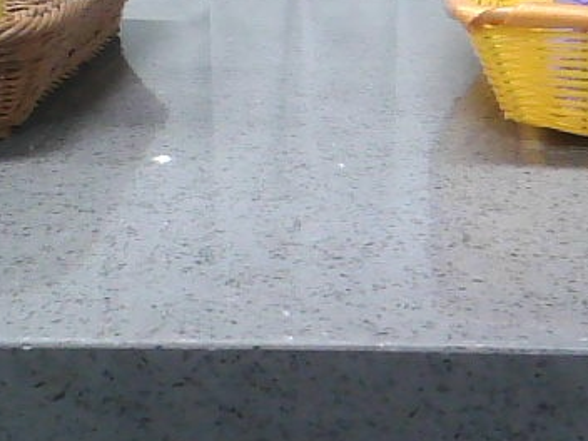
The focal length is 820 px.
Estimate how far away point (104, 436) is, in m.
0.26
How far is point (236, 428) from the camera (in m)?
0.26
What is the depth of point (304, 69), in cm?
88.3
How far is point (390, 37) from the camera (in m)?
0.87
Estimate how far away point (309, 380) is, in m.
0.25
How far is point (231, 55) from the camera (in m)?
0.85
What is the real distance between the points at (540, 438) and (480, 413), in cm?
2.2
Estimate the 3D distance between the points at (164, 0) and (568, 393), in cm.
68.8
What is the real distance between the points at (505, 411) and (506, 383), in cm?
1.1
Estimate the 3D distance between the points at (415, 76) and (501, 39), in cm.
50.7
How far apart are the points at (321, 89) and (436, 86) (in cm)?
12.1
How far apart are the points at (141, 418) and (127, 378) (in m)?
0.01
